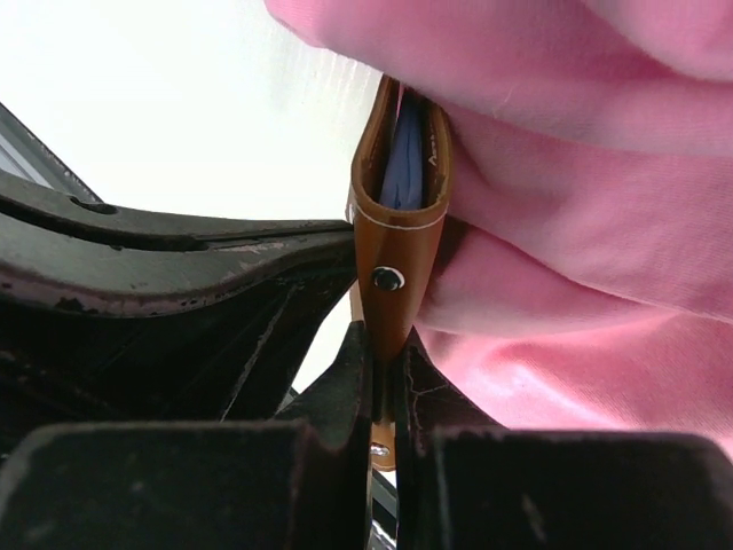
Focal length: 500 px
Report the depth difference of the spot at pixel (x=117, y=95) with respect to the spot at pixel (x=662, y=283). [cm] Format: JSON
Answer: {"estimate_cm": 15.5}
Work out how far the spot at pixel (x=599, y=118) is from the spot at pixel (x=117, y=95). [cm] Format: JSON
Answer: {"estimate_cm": 26.1}
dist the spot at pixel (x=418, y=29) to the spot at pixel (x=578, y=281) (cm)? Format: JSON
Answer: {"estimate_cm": 7.4}
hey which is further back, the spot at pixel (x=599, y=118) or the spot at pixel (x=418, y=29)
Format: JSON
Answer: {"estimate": "spot at pixel (x=418, y=29)"}
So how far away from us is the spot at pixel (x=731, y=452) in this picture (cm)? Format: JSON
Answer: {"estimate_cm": 11.2}
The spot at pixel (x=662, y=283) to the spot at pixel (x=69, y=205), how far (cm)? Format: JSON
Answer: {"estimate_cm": 13.0}
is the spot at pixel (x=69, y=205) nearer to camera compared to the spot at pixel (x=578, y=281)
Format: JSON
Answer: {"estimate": true}
